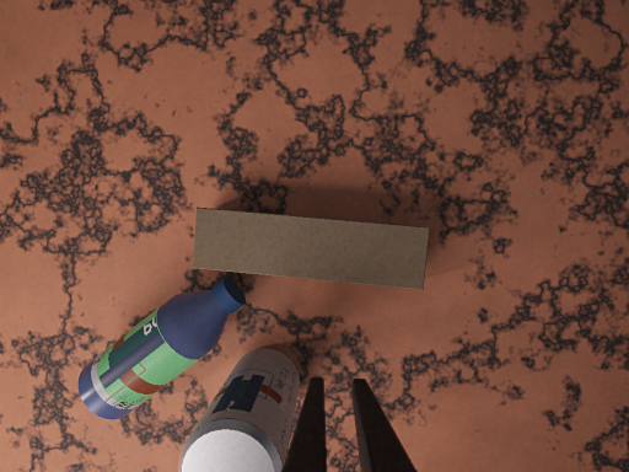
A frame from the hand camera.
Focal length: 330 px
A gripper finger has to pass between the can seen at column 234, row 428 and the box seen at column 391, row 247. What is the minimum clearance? 7.7 cm
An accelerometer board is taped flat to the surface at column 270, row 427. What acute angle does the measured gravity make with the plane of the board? 0°
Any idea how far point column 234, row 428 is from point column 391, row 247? 17.1 cm
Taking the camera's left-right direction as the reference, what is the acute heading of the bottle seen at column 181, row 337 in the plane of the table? 38°
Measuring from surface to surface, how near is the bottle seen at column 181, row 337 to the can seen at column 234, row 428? 2.6 cm
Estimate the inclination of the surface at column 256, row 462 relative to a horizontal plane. 0°
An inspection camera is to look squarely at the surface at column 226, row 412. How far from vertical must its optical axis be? 90°
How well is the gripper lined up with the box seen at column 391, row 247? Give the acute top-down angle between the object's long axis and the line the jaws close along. 4°
